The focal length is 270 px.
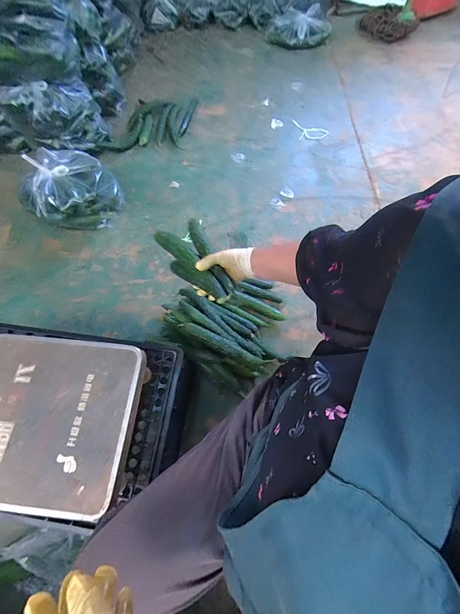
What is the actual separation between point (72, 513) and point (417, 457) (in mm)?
545

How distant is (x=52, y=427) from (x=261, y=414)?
0.396 meters

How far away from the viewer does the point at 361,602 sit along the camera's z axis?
0.489 ft

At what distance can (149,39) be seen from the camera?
1.556 metres

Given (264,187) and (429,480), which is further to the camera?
(264,187)

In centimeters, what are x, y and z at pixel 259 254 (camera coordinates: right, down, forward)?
(5.8, -10.5, 53.3)

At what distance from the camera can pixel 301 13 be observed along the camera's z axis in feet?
5.106

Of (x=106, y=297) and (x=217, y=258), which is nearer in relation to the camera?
(x=217, y=258)

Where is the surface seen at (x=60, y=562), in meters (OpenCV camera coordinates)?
(-0.386, 0.581, 0.607)

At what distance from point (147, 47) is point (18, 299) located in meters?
1.597

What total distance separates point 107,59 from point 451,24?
1.809 meters

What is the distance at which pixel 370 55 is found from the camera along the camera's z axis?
4.768 feet

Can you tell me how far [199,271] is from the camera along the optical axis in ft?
1.903

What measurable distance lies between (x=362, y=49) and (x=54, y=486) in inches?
89.79

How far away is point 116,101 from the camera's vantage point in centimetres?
131.4

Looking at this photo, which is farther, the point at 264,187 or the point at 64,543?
the point at 264,187

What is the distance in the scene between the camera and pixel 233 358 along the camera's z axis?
28.05 inches

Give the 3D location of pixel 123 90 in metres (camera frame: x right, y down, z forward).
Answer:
(-0.554, -1.128, 1.387)

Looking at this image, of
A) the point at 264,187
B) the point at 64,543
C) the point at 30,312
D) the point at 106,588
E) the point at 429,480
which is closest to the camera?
the point at 429,480

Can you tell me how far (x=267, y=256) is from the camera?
503 mm

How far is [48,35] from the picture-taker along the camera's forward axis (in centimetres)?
89.6

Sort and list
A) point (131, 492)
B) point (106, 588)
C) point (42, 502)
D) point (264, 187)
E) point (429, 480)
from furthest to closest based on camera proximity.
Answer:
point (264, 187) > point (131, 492) > point (42, 502) > point (106, 588) > point (429, 480)

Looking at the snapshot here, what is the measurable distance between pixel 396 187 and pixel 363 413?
50.28 inches
